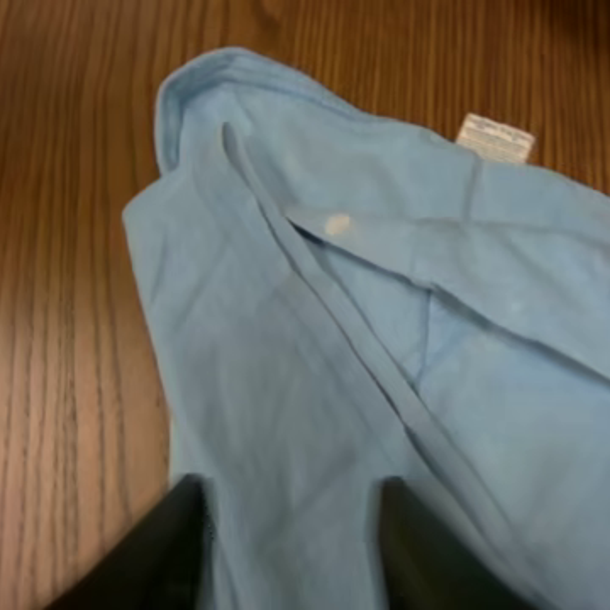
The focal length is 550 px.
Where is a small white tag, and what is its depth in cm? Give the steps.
Pixel: (495, 141)
Opposite edges: (461, 129), (528, 152)
Apparent span = √((528 - 461)² + (152 - 129)²) = 71 px
Actual span ≈ 2.7 cm
Depth = focal length · actual span / apparent span = 550 · 2.7 / 71 = 20.9 cm
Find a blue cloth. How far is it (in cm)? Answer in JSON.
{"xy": [432, 322], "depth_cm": 17.9}
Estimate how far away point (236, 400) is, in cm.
17.9
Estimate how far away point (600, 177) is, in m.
0.204
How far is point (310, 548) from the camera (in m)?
0.167
